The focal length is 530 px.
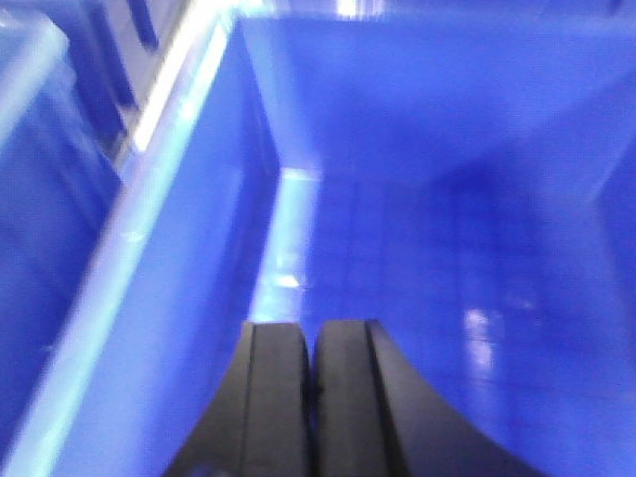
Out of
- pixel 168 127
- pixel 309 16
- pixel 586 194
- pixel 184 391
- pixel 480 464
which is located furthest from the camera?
pixel 586 194

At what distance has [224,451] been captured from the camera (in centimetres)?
7.9

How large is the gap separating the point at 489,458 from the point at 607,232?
0.450 m

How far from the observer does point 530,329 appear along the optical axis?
42.0 centimetres

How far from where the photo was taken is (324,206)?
1.643ft

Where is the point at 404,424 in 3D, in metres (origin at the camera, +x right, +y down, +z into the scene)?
(0.013, 0.027, 0.080)

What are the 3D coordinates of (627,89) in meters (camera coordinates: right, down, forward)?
(0.233, -0.113, 0.407)

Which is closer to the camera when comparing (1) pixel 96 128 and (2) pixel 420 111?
(2) pixel 420 111

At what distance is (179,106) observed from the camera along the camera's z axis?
0.332m

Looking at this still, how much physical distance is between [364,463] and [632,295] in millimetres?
405

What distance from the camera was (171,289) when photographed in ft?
1.042

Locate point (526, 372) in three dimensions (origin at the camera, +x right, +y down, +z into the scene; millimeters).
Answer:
(150, 96, 398)

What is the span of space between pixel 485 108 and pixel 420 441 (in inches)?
15.89

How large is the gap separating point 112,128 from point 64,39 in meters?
0.138

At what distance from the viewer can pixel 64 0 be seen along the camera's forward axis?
409 mm

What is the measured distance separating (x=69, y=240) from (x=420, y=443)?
40.0cm

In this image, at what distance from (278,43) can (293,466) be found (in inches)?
15.34

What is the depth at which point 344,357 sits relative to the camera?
0.343ft

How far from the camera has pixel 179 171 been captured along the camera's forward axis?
12.20 inches

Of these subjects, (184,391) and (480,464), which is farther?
(184,391)

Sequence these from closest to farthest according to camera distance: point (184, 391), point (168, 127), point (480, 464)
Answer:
point (480, 464) < point (168, 127) < point (184, 391)

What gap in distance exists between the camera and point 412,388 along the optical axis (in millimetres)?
91

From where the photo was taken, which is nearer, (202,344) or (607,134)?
(202,344)
